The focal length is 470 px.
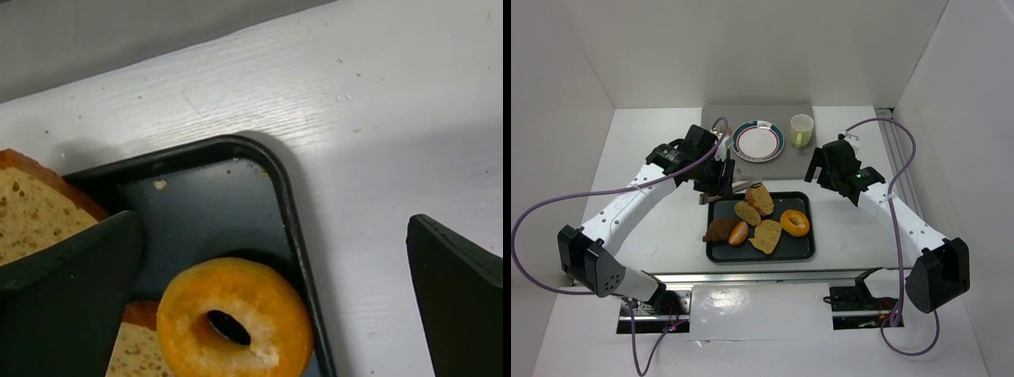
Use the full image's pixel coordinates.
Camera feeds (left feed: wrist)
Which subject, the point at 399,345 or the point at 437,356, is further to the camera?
the point at 399,345

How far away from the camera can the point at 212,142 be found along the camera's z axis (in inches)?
11.31

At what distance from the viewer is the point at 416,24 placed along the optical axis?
25.9cm

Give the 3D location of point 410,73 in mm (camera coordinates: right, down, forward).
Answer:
(94, -68, 265)

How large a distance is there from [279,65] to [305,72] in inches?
0.68

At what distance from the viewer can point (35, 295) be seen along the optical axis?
0.315 ft

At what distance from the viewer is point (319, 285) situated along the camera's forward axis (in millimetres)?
304

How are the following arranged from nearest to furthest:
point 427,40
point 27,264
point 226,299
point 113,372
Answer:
point 27,264, point 427,40, point 226,299, point 113,372

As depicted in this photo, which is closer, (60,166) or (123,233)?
(123,233)

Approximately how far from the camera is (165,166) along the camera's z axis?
1.033 feet

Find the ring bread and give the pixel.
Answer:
(235,328)

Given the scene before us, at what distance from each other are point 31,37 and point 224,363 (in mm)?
252

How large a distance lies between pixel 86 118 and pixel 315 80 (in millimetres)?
164

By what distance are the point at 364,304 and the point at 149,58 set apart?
214mm

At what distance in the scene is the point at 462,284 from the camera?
9.7cm

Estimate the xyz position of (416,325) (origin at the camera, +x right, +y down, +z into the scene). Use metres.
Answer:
(0.104, 0.087, 0.290)

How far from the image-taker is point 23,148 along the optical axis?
1.161 ft

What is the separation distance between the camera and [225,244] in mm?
318
